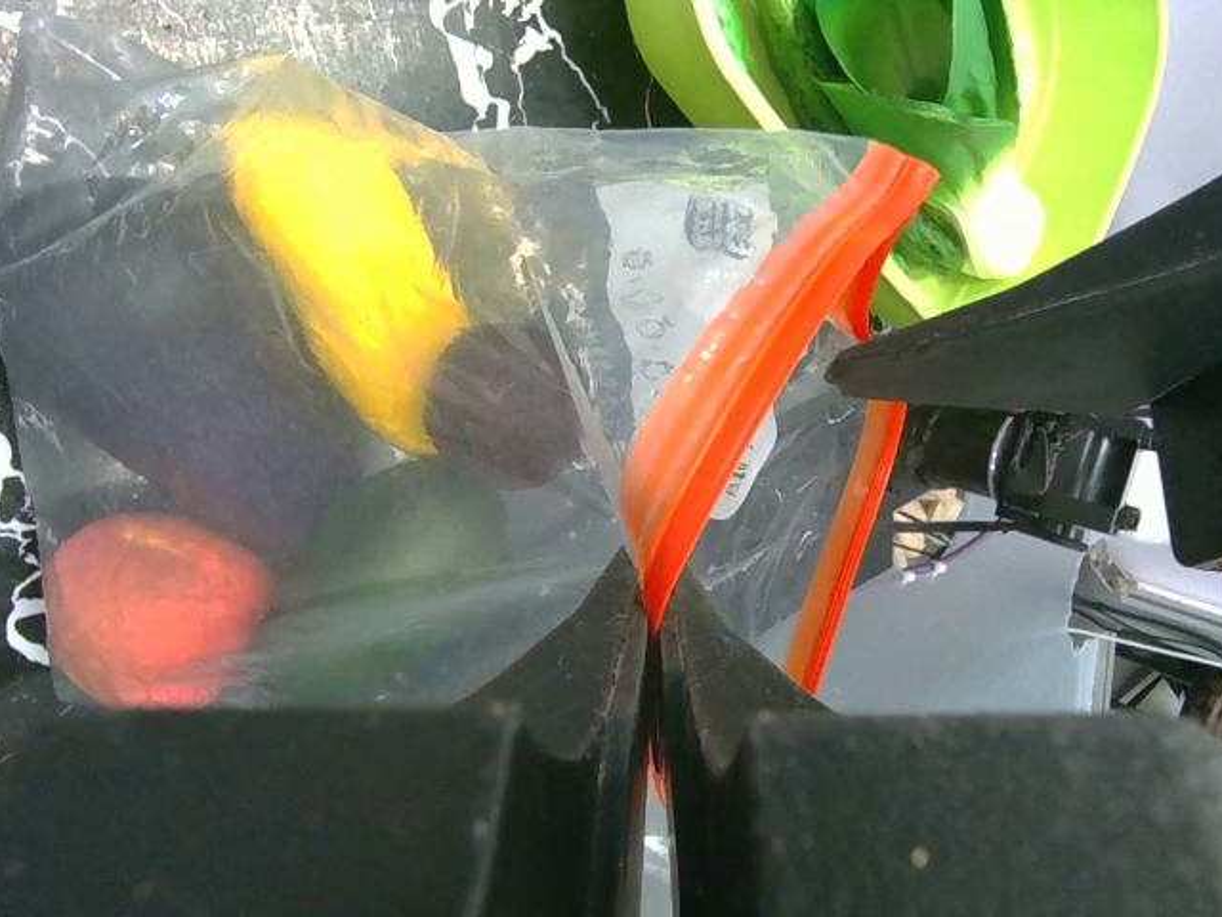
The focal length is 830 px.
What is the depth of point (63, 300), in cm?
26.1
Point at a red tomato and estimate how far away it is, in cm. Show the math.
Pixel: (159, 591)
Opposite edges: (48, 610), (266, 610)
Apparent size = 266 - 48 = 218 px
True size ≈ 7.0 cm
Depth = focal length · true size / apparent size = 830 · 7.0 / 218 = 26.7 cm
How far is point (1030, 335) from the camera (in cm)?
15.7
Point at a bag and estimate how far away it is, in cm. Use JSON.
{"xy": [419, 362], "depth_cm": 25.0}
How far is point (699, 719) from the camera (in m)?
0.075
